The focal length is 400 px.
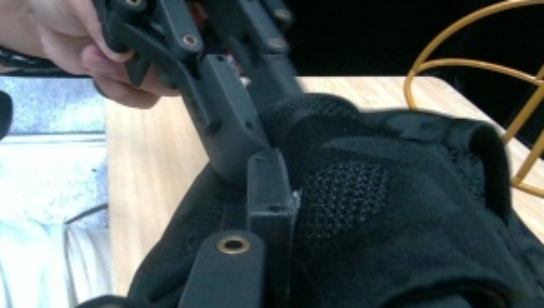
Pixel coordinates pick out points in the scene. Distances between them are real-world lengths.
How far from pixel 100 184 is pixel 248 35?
116.5 cm

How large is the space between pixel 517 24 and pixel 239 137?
164.2 cm

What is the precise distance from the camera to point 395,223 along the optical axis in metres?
0.076

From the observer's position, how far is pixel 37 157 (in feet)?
4.063

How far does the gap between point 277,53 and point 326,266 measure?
11.0cm

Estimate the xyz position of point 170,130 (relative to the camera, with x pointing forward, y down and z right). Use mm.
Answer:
(487, -29, -127)

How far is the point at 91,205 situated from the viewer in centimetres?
114.1

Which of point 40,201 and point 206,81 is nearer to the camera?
point 206,81

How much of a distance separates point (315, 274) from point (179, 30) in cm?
10.9

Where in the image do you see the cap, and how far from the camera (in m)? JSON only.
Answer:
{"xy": [399, 212], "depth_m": 0.078}

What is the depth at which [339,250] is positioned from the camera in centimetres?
7.6

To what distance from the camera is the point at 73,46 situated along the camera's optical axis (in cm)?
23.8

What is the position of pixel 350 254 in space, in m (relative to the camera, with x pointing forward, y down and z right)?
(0.074, 0.019, 0.014)

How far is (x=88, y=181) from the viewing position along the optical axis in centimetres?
120.6

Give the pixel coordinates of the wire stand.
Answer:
[537,92]

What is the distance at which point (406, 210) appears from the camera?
7.8 cm

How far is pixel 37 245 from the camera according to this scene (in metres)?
0.355

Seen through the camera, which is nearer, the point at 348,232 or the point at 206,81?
the point at 348,232
